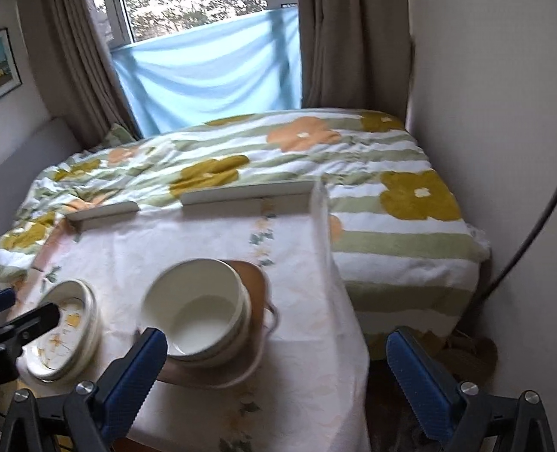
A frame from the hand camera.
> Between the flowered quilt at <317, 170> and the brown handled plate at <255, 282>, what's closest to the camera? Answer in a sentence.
Pretty sure it's the brown handled plate.
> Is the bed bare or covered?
Covered
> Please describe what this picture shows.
Robot gripper fingers extend over a table holding a white vessel and brown dishware, with a patterned bed and a curtained window in the background.
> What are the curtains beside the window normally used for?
Blocking light and providing privacy
